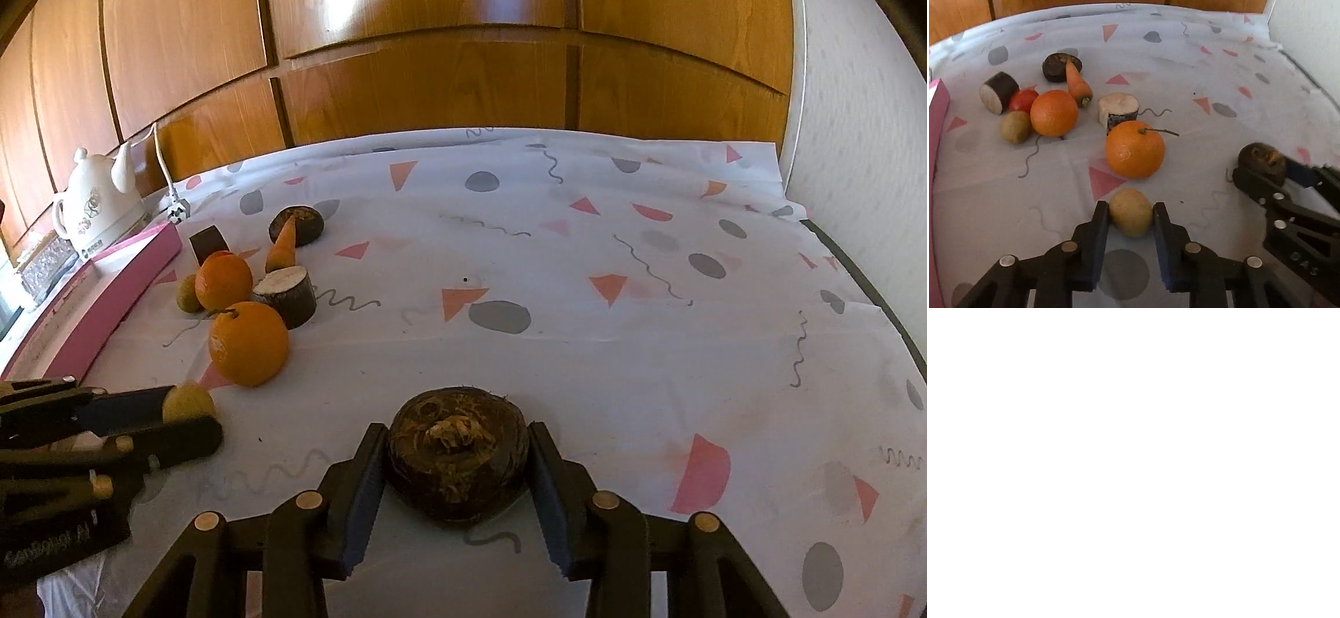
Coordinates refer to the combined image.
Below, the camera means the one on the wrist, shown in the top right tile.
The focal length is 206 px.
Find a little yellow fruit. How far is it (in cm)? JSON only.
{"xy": [1130, 212], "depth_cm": 10.9}
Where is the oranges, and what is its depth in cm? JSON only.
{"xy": [1135, 149], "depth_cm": 12.6}
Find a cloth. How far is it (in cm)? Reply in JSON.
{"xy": [1198, 81], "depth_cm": 23.6}
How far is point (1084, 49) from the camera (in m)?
0.248
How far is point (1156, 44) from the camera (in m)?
0.281
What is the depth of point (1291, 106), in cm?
24.2
